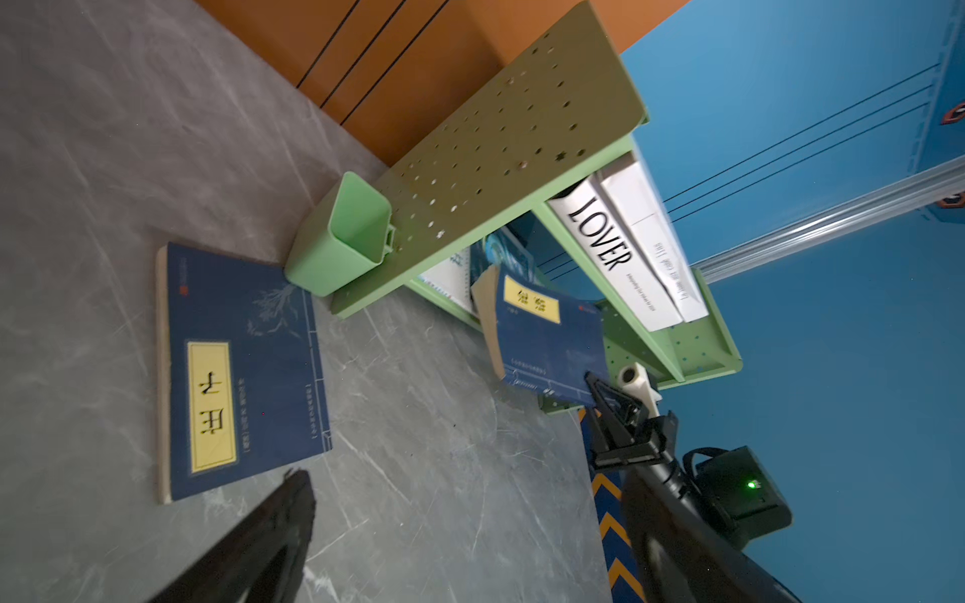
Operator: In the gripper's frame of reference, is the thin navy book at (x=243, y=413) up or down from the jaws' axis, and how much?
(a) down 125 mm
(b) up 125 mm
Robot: a
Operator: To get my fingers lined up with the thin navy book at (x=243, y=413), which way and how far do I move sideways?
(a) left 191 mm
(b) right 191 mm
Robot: a
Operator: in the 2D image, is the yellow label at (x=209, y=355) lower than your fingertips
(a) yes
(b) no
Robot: b
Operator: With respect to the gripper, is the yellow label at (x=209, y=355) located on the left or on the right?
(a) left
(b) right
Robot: a
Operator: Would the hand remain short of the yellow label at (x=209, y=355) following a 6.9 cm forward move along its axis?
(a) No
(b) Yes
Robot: b
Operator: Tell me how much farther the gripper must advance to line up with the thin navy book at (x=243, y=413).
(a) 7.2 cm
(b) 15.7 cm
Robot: b
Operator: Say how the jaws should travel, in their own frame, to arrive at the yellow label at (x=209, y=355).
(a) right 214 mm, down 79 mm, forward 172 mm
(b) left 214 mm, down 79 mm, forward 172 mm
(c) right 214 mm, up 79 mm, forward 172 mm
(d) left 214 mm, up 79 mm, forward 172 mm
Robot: b
